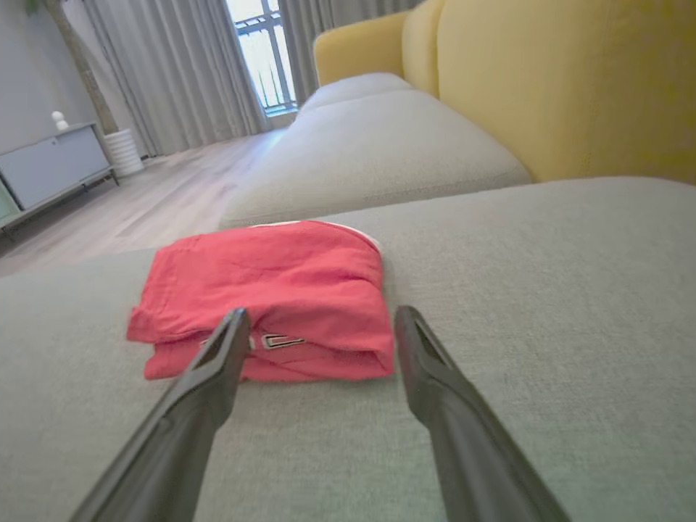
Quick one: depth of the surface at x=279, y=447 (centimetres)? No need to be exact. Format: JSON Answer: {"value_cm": 17}
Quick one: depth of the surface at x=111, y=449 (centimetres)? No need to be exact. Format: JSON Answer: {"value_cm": 18}
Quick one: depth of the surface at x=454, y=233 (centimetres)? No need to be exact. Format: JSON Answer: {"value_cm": 34}
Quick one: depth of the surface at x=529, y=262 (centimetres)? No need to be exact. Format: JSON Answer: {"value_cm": 28}
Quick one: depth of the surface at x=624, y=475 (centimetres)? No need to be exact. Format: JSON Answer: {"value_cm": 15}
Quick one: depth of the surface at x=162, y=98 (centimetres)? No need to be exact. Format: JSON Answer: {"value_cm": 348}
